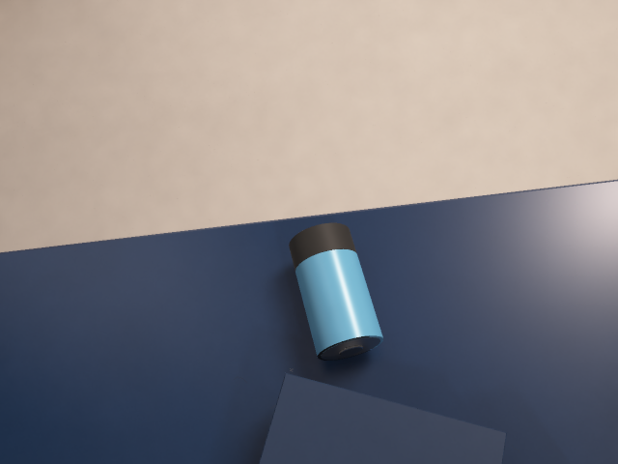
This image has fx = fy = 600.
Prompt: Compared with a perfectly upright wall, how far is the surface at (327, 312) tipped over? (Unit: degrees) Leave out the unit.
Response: 68

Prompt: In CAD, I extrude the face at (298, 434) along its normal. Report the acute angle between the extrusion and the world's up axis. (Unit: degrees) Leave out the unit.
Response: 0

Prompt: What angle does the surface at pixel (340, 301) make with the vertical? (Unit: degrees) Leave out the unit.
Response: 86

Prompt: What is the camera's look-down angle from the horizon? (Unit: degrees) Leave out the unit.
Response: 64

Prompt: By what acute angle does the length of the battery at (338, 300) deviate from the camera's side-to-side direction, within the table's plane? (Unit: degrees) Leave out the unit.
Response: 76

